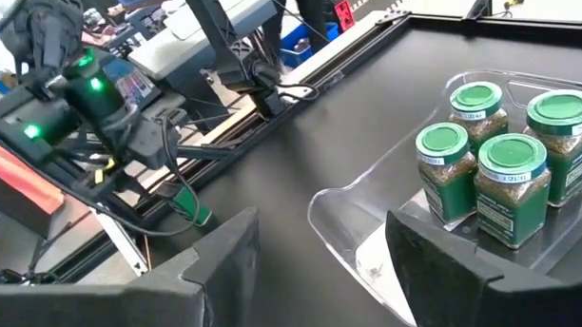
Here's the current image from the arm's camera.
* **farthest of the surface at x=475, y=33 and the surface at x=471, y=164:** The surface at x=475, y=33
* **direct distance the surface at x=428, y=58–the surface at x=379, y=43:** 14.4 cm
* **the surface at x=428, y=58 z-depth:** 60.3 cm
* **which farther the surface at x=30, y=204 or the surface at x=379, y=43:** The surface at x=30, y=204
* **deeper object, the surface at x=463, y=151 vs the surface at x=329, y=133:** The surface at x=329, y=133
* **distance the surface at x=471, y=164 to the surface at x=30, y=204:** 363.3 cm
